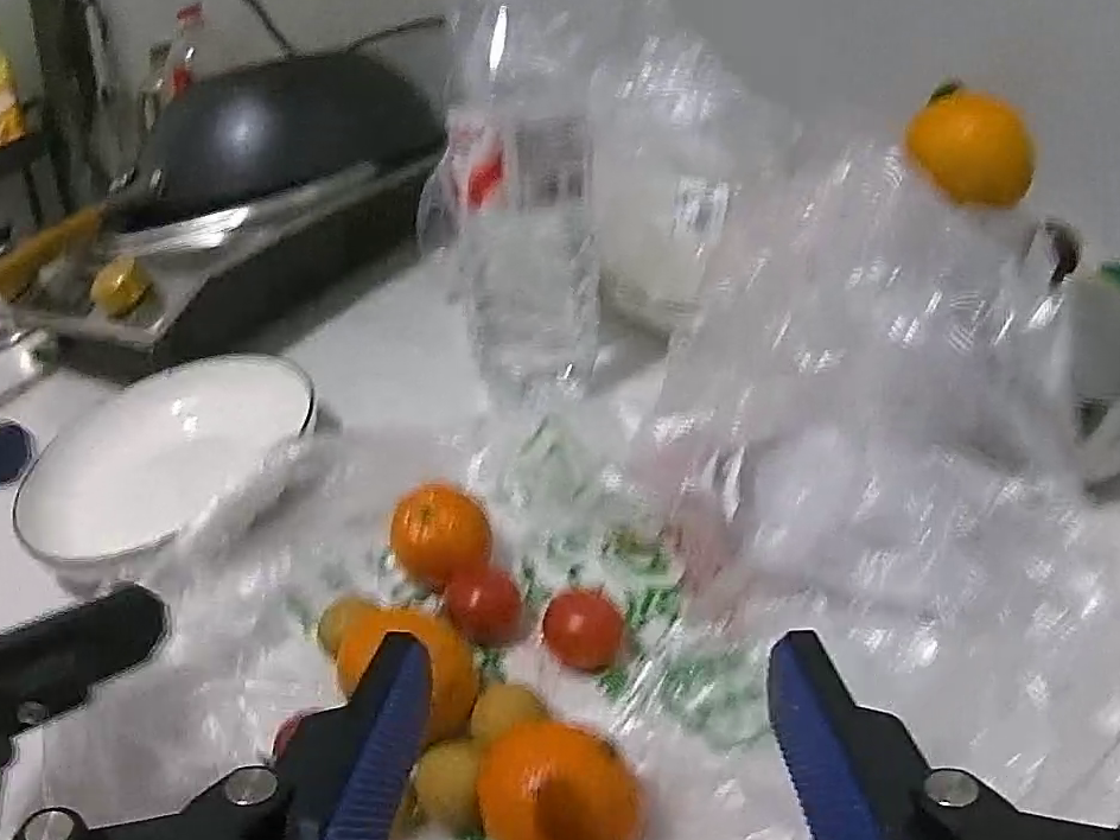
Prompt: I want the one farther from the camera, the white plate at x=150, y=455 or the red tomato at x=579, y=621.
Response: white plate

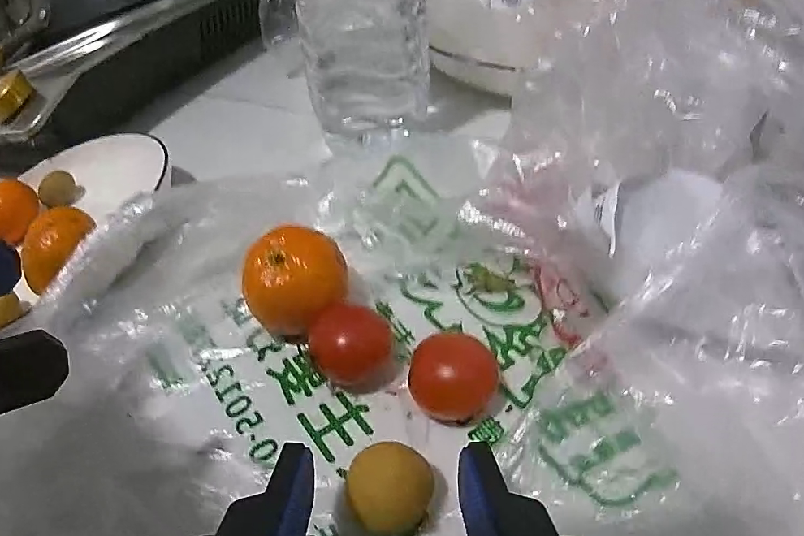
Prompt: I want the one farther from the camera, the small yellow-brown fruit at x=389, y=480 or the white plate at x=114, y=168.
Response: white plate

